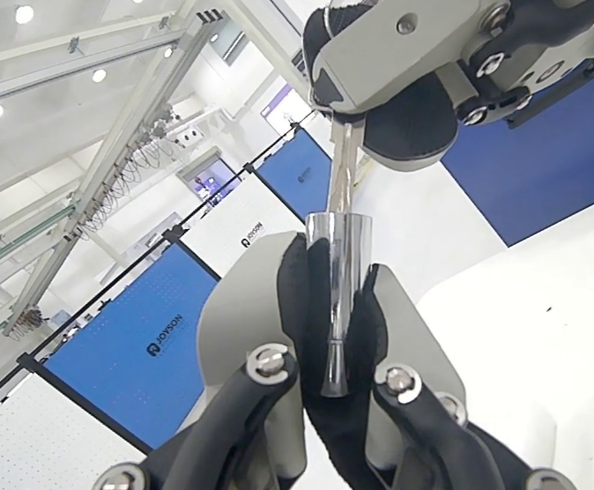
the key at (344, 170) depth - 12 centimeters
the chrome lock at (339, 245) depth value - 11 centimeters
depth reading for the point at (272, 479) - 9 centimeters
range the chrome lock at (339, 245) to the point at (25, 66) - 596 centimeters
the point at (129, 179)–the key at (344, 170) distance - 706 centimeters
larger camera distance the point at (337, 78) or the point at (491, 301) - The point at (491, 301)
viewer distance to the point at (85, 217) - 652 centimeters
